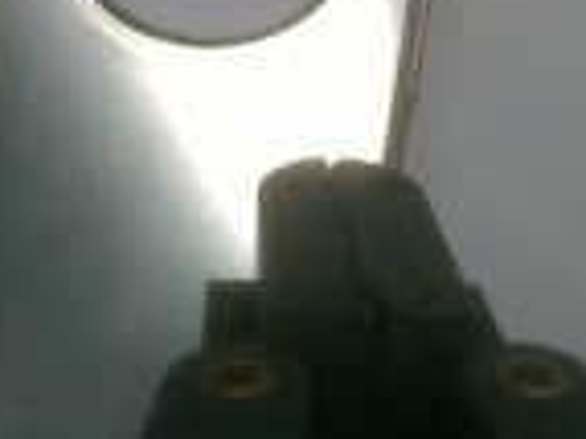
**Question:** What depth does the camera see point column 67, row 75 at?
**Answer:** 15.4 cm

**Question:** Distance from camera to point column 514, row 383: does it exceed 3 cm? Reply YES or NO.
**Answer:** YES

**Question:** Point column 321, row 301 is how far from the camera?
**Answer:** 7.9 cm

**Question:** How far away from the viewer does point column 129, row 190 sit?
**Answer:** 14.9 cm

**Question:** How far away from the viewer does point column 88, row 67 sit?
**Answer:** 15.5 cm

**Question:** Tell me the distance from the viewpoint to point column 231, row 30.
**Answer:** 15.8 cm

**Question:** depth of point column 10, row 350
**Answer:** 14.0 cm

